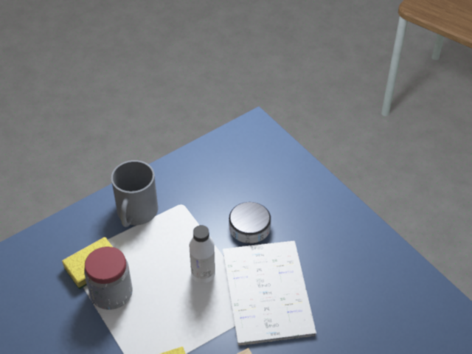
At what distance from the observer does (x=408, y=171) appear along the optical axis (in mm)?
2703

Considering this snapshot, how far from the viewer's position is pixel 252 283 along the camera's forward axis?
153.7 centimetres

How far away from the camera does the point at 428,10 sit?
253.1 cm

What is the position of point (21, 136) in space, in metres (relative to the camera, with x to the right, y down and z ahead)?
(-0.749, -0.140, 2.808)

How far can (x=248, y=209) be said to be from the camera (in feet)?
5.33

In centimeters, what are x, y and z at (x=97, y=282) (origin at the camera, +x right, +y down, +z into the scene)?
(-24.8, 18.9, 144.3)

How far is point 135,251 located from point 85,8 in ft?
6.33

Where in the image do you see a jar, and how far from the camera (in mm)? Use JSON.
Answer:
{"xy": [108, 278], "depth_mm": 1435}

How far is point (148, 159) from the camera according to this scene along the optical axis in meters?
2.74

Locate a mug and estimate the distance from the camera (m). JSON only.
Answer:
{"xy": [136, 201], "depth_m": 1.584}

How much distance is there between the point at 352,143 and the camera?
278.8cm

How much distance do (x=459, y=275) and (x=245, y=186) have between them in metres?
1.01

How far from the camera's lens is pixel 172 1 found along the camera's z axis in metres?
3.32

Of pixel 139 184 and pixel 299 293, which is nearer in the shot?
pixel 299 293

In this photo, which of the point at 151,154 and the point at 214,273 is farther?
the point at 151,154

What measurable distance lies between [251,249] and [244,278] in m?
0.07

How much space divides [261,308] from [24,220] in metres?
1.29

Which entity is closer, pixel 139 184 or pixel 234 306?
pixel 234 306

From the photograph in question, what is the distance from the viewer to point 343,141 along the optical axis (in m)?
2.79
